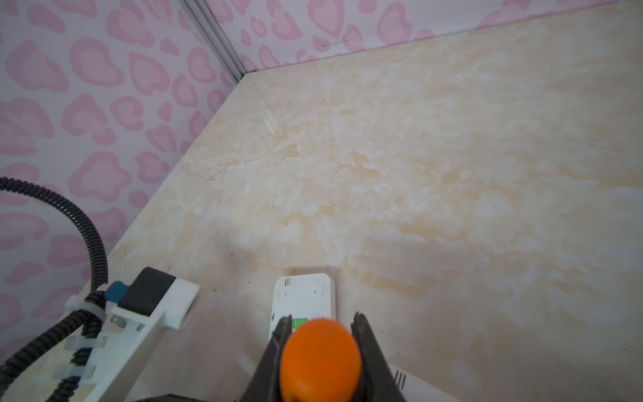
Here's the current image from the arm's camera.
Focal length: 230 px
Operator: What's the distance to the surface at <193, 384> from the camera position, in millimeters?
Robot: 209
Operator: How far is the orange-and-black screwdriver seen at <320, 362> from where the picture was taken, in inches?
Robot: 2.4
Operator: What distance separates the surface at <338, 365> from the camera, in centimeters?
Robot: 6.2
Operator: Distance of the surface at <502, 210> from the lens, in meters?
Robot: 0.187
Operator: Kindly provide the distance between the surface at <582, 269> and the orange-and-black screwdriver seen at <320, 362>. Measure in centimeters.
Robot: 19.6
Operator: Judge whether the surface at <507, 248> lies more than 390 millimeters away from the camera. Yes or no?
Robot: no
